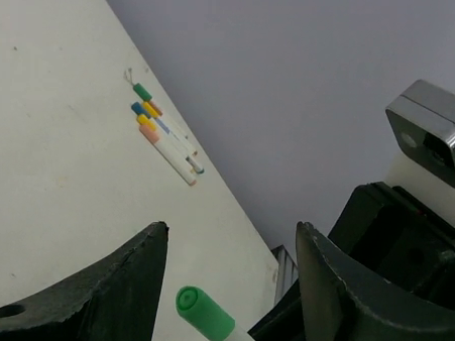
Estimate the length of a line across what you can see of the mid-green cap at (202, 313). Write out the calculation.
Real span ~ 1.2 cm
Edges: (192, 325), (214, 301)
Span in pixels = sqrt((214 - 192)**2 + (325 - 301)**2) = 33 px
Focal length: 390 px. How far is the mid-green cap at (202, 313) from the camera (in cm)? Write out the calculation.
Distance from the camera = focal length * real span / span in pixels = 390 * 1.2 / 33 = 14.2 cm
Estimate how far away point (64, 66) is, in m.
0.471
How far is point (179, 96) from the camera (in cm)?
74.6
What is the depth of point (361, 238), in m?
0.204
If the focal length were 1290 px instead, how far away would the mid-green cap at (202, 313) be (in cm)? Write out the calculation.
Distance from the camera = focal length * real span / span in pixels = 1290 * 1.2 / 33 = 46.9 cm
